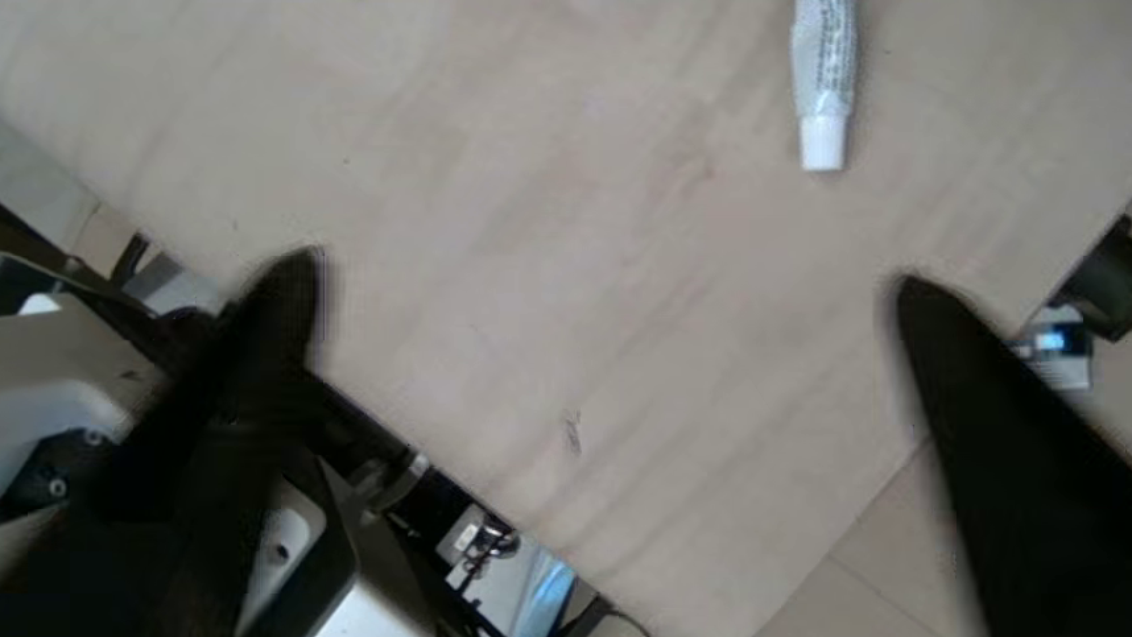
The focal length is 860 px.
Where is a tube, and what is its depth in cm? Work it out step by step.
Location: (825, 19)
Edges: (793, 3), (858, 3)
Apparent size = 858 − 793 = 65 px
Real size ≈ 1.5 cm
Depth = focal length × real size ÷ apparent size = 860 × 1.5 ÷ 65 = 19.8 cm
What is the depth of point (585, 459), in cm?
22.6
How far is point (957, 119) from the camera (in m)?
0.199
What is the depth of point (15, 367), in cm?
37.7
